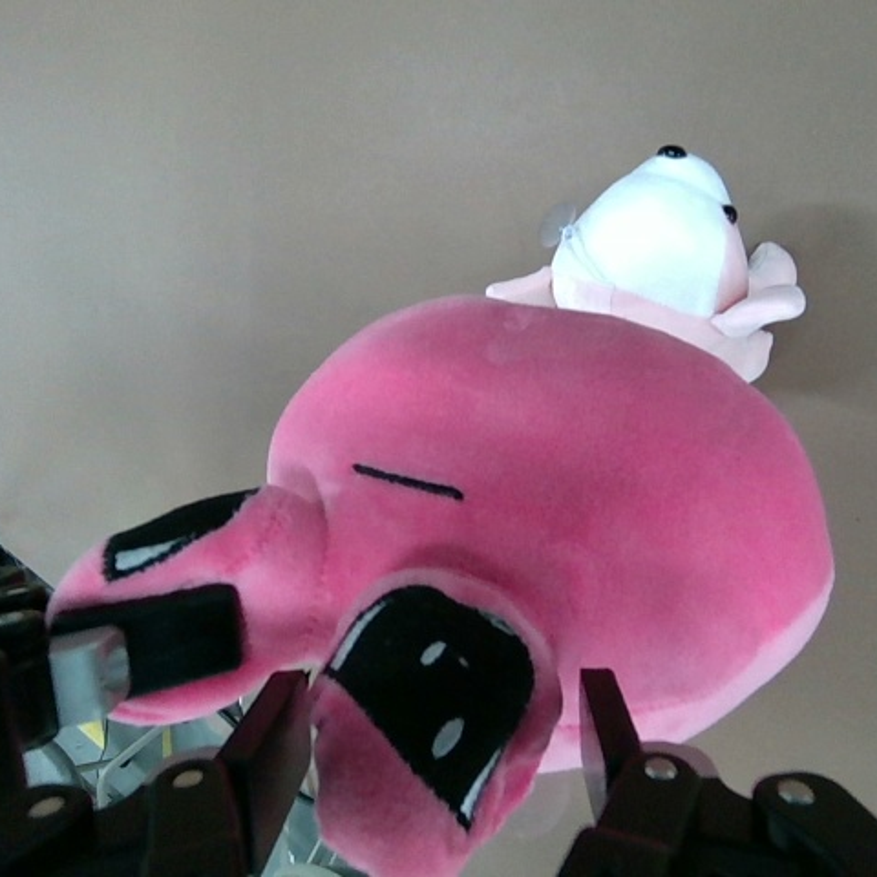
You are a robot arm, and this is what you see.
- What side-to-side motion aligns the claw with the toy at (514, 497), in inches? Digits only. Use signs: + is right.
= 0.7
